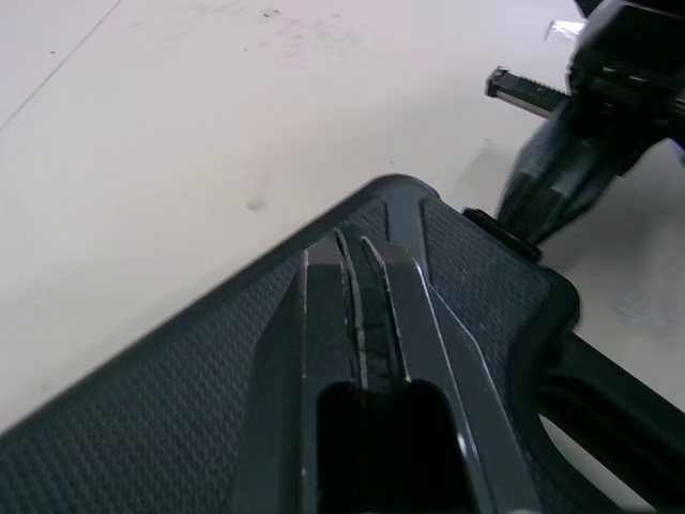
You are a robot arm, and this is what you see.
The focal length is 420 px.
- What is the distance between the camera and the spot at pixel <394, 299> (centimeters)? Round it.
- 7 cm
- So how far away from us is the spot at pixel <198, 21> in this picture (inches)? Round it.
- 15 in
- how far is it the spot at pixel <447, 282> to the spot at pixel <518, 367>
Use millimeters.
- 28 mm
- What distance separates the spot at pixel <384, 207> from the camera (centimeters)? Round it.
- 14 cm
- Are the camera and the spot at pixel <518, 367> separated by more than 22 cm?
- No
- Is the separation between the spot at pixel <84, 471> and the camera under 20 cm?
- Yes
